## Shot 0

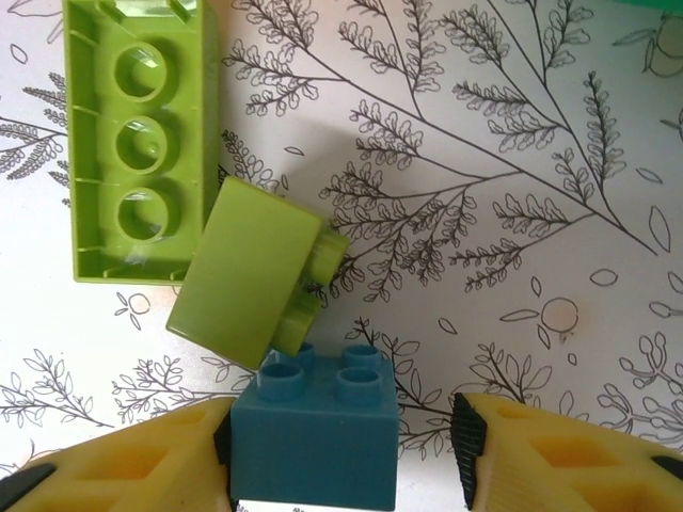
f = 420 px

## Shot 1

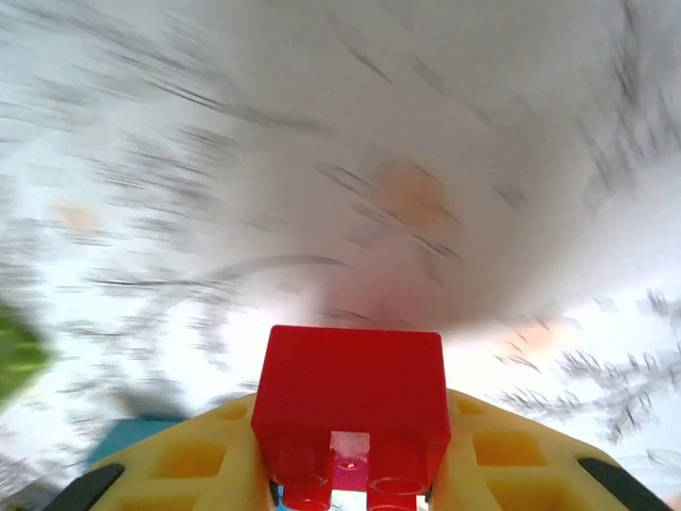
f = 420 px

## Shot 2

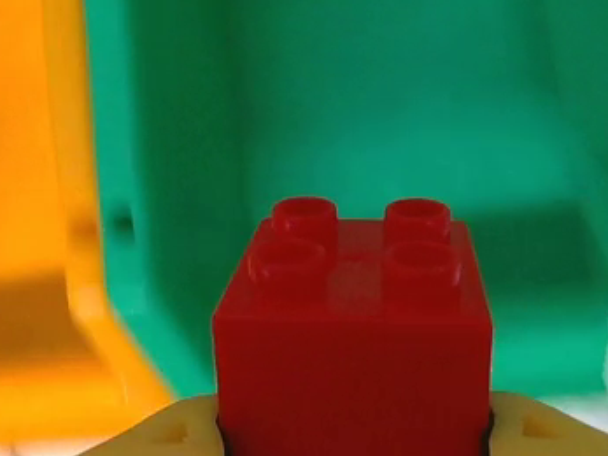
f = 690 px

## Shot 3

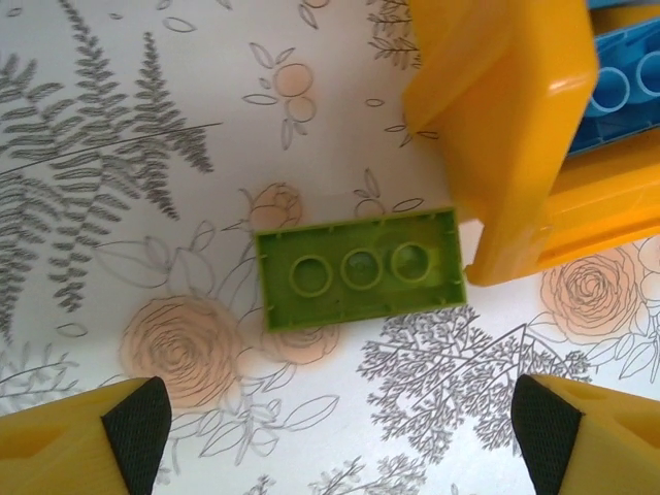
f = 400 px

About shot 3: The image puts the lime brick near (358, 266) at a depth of 13cm.
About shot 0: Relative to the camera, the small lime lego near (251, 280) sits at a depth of 8cm.
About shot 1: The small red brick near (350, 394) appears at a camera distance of 7cm.
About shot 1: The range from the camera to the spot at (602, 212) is 8cm.
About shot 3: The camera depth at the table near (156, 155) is 13cm.
